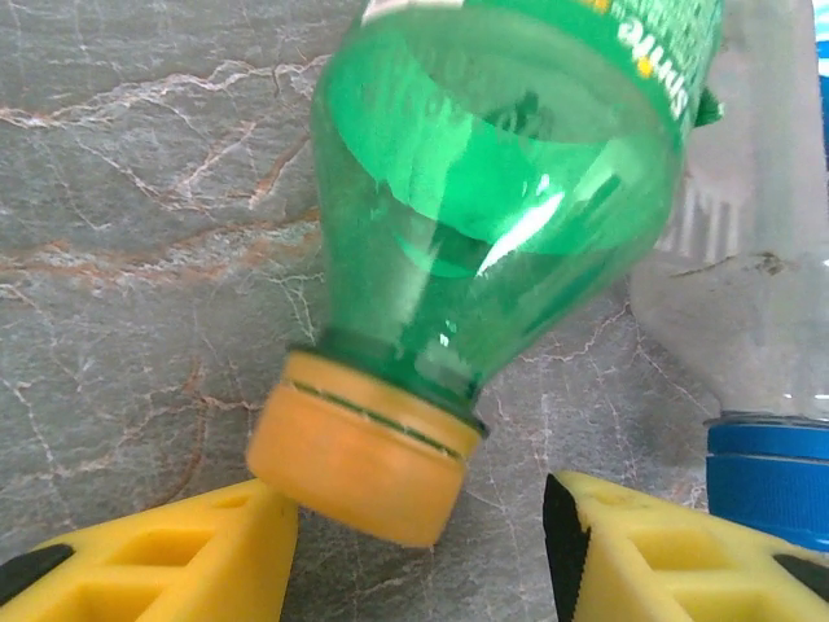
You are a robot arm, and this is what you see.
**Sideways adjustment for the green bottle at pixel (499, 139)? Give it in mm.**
I'd say 10 millimetres right.

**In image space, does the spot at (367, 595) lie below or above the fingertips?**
The spot at (367, 595) appears below the fingertips in the picture.

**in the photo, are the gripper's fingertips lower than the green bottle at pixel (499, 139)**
Yes.

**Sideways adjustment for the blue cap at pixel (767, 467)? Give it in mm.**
I'd say 66 millimetres right.

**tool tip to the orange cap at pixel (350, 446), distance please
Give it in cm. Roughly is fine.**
Around 4 centimetres, I'd say.

